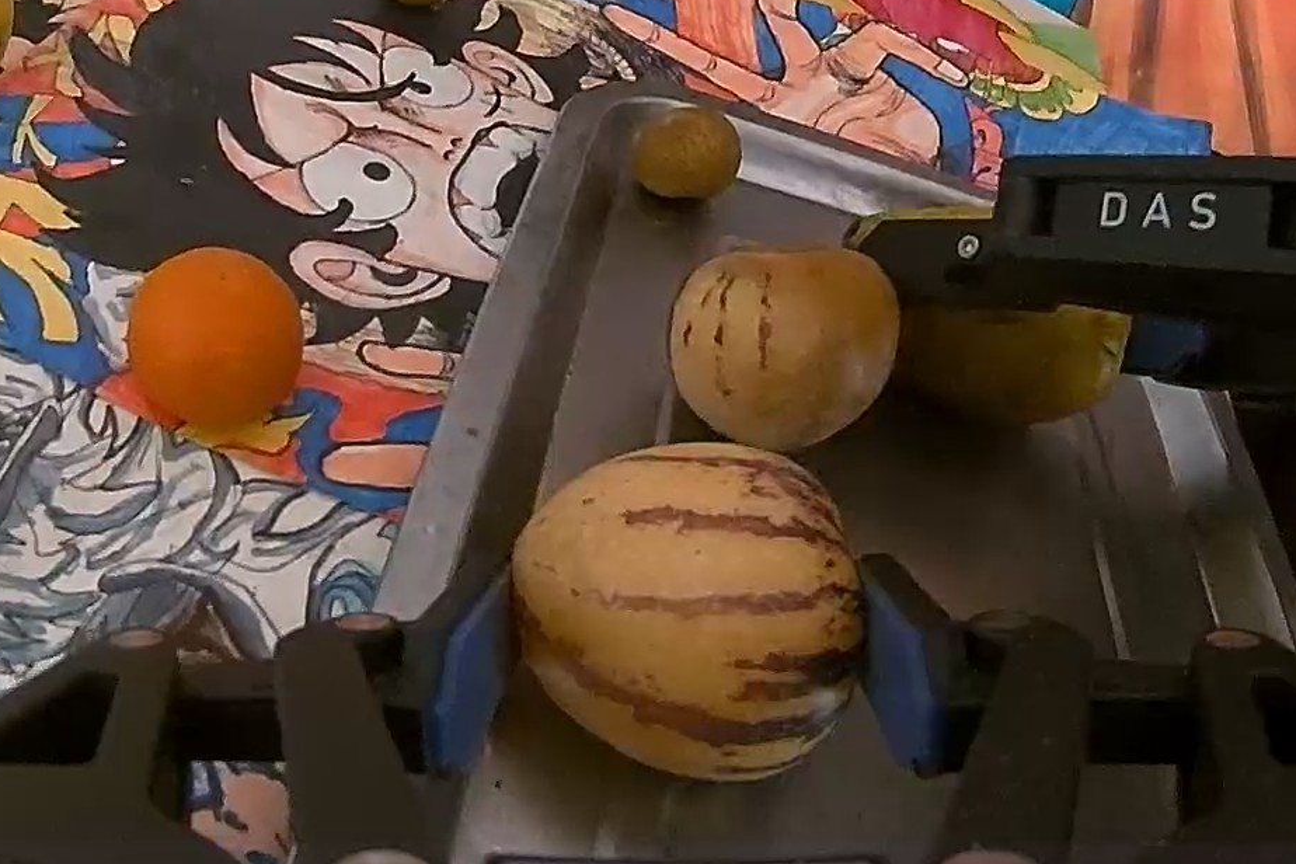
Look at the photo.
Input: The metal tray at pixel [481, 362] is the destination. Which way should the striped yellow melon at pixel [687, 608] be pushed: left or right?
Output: left
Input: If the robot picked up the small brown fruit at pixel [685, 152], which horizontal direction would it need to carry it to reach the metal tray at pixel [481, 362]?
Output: left
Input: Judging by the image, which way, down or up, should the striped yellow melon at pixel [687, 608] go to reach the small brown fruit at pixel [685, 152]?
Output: up
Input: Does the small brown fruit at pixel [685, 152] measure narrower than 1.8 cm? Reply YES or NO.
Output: NO
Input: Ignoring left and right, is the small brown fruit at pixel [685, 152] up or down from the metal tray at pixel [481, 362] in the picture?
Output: up
